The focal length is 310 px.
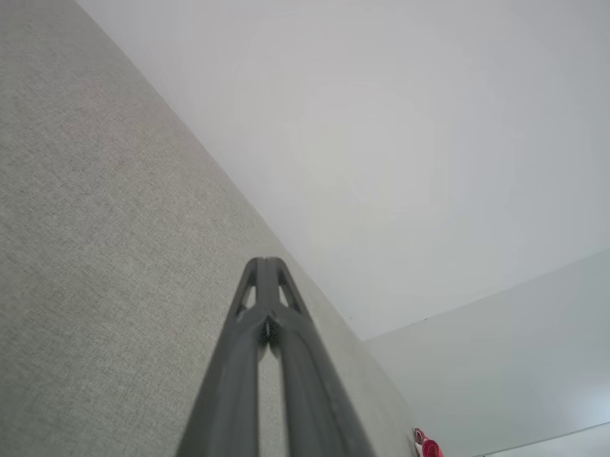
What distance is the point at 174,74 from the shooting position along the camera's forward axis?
1.631 ft

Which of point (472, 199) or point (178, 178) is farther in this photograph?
point (472, 199)

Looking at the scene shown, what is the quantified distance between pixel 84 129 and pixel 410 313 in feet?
2.738

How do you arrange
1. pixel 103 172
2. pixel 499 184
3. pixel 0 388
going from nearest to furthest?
pixel 0 388
pixel 103 172
pixel 499 184

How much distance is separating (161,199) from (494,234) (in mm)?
682

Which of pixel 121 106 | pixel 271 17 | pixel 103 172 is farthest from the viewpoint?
pixel 271 17

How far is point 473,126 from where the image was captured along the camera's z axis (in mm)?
572

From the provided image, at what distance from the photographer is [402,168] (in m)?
0.620

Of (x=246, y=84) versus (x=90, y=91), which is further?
(x=246, y=84)

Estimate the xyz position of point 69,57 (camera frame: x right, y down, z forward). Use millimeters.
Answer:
(-218, -160, 256)

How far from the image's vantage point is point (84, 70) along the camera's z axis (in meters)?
0.265

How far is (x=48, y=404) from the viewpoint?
0.133m

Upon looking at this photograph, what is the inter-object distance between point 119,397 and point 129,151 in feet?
0.644

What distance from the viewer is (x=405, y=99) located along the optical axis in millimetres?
548

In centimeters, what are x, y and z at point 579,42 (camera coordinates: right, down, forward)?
(42.3, -28.6, 49.8)

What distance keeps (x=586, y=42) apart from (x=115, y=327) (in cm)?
72.3

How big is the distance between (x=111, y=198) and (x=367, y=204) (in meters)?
0.527

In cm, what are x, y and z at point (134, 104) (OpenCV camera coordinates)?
(-18.2, -13.4, 31.0)

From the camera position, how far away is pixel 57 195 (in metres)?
0.178

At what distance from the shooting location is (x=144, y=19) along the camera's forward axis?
17.61 inches

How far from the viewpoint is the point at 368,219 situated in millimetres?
687

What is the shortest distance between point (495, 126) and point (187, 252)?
57.1 cm

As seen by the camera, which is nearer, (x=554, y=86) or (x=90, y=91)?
(x=90, y=91)
